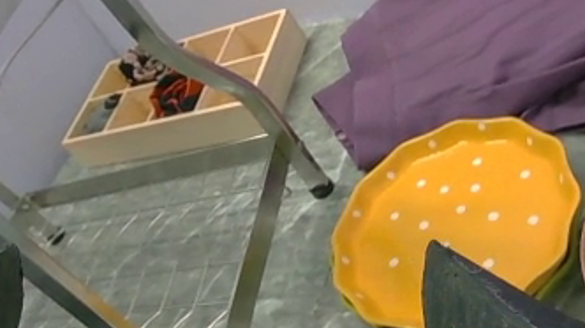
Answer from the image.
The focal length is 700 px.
Operator: To move the orange dotted plate near column 488, row 187 toward the frame edge it is already nearest, should the wrist yaw right or left?
Robot: left
Operator: Left or right: which direction should I push the orange dotted plate near column 488, row 187 to close its gap with the photo's centre line?
Robot: left
